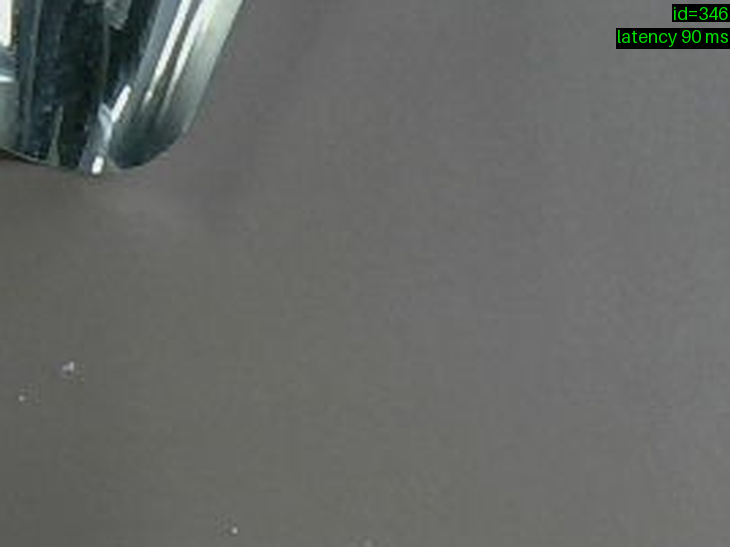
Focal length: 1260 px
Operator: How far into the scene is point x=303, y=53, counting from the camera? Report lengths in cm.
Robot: About 30.4 centimetres from the camera.
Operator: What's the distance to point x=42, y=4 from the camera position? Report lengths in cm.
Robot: 28.7 centimetres or so.
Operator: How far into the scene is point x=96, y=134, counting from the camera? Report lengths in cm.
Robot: It's 29.3 centimetres away.
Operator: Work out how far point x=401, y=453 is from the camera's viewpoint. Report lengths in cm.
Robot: Estimated at 29.7 centimetres.
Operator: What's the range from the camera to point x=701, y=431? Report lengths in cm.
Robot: Point x=701, y=431 sits about 29.6 centimetres away.
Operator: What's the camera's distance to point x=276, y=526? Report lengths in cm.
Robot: That's 29.6 centimetres.
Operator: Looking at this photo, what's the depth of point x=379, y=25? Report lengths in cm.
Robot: Point x=379, y=25 sits about 30.4 centimetres away.
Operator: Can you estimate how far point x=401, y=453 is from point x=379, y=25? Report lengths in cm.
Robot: Straight line: 10.2 centimetres.
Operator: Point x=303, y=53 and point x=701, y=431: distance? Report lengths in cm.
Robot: It comes to 13.1 centimetres.
